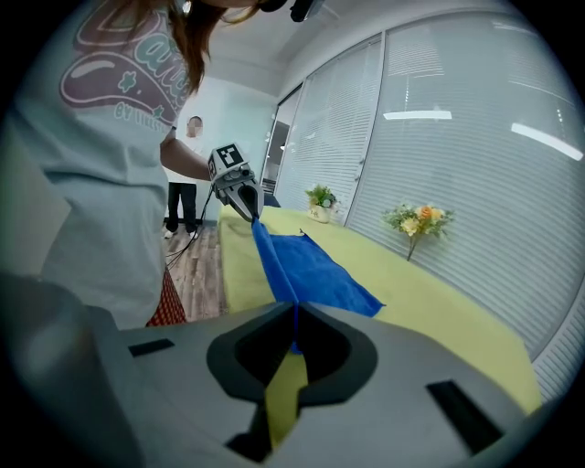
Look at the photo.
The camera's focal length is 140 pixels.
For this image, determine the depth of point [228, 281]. 17.2 cm.
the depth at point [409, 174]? 45.0 cm.
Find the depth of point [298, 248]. 30.4 cm.
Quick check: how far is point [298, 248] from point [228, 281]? 16.7 cm.
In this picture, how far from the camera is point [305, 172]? 109.8 cm.
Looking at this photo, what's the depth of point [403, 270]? 35.9 cm.
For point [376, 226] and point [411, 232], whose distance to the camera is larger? Point [376, 226].
